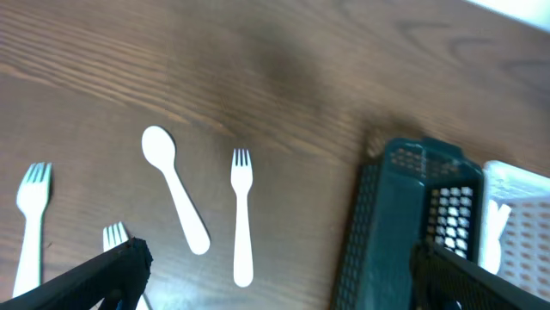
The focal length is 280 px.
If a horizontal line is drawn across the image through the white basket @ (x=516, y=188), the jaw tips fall below it.
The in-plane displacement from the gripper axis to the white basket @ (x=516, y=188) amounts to 312 millimeters right and 124 millimeters down.
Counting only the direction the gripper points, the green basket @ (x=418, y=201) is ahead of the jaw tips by 246 millimeters.
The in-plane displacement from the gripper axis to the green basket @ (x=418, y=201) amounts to 195 millimeters right and 153 millimeters down.
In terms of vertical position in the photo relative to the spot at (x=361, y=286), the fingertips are further up.
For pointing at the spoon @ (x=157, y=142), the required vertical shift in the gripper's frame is down.
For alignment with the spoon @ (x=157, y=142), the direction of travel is left.
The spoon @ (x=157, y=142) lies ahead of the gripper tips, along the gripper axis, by 234 millimeters.
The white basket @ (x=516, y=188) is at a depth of 359 millimeters.
